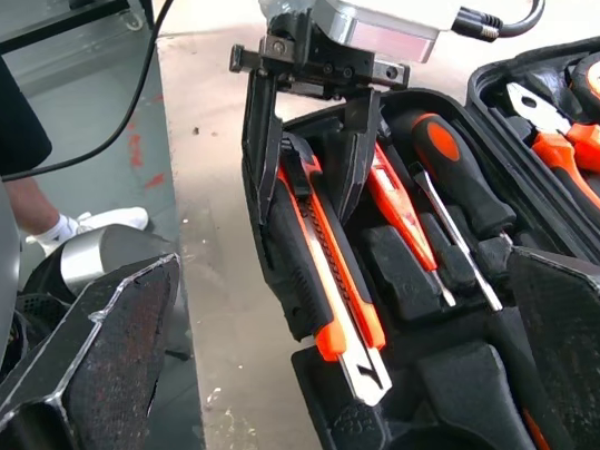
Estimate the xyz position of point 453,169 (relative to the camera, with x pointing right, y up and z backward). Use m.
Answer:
(0.080, 0.029, -0.228)

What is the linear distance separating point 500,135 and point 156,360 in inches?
8.54

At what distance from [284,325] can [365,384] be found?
0.066m

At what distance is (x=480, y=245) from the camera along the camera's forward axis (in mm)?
207

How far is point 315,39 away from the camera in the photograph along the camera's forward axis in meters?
0.177

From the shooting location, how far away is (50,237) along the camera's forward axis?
96.1cm

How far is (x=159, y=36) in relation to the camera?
0.381 meters

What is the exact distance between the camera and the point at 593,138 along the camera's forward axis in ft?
0.739

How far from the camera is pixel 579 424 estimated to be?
0.246ft

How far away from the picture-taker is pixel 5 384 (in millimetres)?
58

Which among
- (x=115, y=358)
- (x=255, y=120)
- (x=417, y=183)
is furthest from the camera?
(x=417, y=183)

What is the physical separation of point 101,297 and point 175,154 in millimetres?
236

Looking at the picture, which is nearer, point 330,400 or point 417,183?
point 330,400

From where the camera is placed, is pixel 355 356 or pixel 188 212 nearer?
pixel 355 356

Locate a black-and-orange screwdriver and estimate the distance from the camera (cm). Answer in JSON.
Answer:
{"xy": [462, 177], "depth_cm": 22.5}

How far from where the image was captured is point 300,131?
0.836ft

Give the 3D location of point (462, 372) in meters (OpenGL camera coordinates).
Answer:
(0.067, -0.061, -0.183)

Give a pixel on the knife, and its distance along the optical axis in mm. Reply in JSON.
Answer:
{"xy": [327, 273], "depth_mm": 183}

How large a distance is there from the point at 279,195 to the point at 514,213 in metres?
0.117
